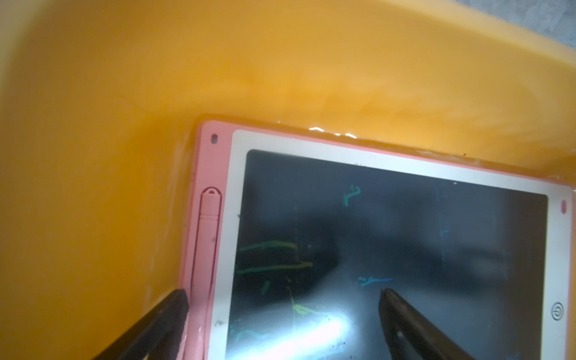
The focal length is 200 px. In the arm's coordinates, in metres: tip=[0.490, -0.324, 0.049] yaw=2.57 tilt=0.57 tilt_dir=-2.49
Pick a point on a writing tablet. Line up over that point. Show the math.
Writing tablet: pixel (374, 243)
Spot straight below the gripper: (277, 283)
Error right in the picture: about 0.062 m
Error up in the picture: about 0.016 m
Picture right, in the arm's axes = (cos(yaw), sin(yaw)) = (cos(2.57), sin(2.57)) = (-0.841, 0.541)
Picture up, in the arm's axes = (-sin(yaw), cos(yaw)) = (-0.541, -0.841)
Move = error right * picture right + error up * picture up = 0.062 * (-0.841, 0.541) + 0.016 * (-0.541, -0.841) = (-0.061, 0.020) m
Goal = tip + move = (0.490, -0.324) + (-0.061, 0.020) = (0.429, -0.304) m
Distance to move = sqrt((-0.061)^2 + 0.020^2) = 0.064 m
Already lined up (within 0.02 m)? 0.064 >= 0.02, so no
